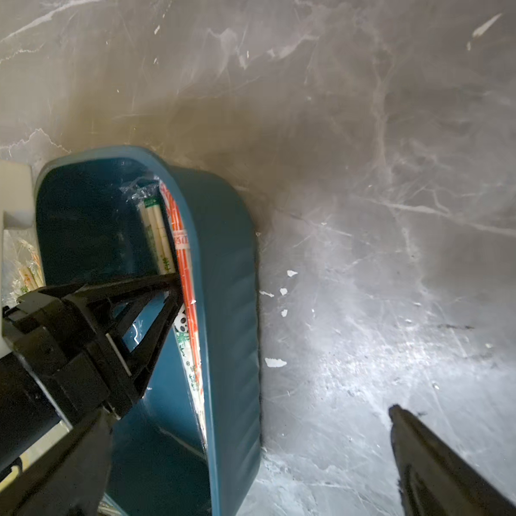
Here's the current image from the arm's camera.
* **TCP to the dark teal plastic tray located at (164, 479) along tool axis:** 3.2 inches
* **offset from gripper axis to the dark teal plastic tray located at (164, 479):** Left 2.6 inches, down 7.2 inches
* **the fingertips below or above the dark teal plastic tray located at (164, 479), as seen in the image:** Above
